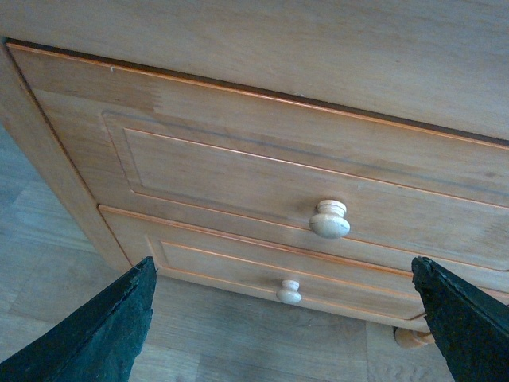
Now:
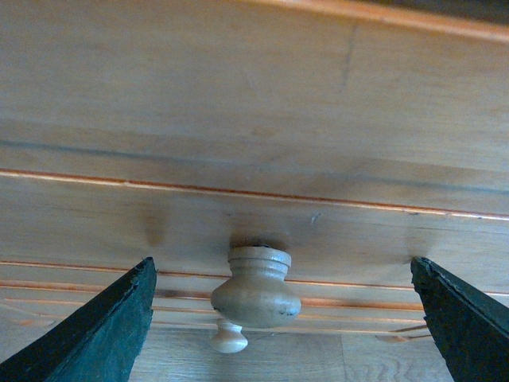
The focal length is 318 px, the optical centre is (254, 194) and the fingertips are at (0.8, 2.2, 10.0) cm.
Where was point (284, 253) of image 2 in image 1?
[343, 204]
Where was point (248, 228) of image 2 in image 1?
[328, 189]
